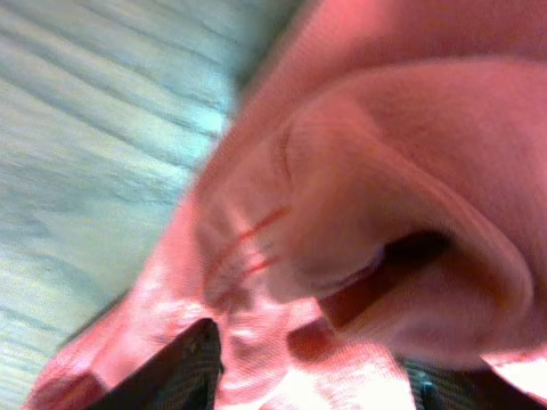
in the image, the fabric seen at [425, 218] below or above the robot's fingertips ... above
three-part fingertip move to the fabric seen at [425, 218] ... 2.2 cm right; 4.0 cm up; 0.9 cm back
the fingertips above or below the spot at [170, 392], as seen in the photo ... above
